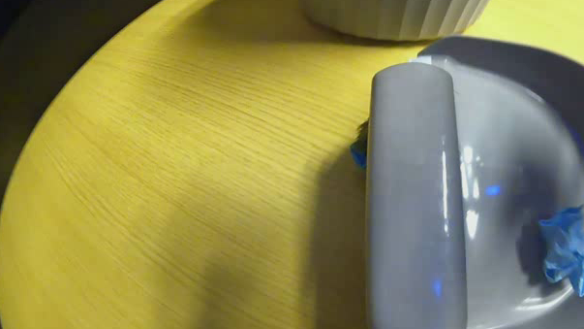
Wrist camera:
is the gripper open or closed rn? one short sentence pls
I can't tell, because no gripper fingers are clearly visible.
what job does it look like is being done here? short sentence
It looks like crumpled blue scraps are being cleared off a table into a grey pan.
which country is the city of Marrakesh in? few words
Morocco
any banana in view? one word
No
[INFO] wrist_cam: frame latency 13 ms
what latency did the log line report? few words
13 ms
From the camera, how far is the spot at pixel [308, 97]? (Unit: centimetres)
about 23.4 cm
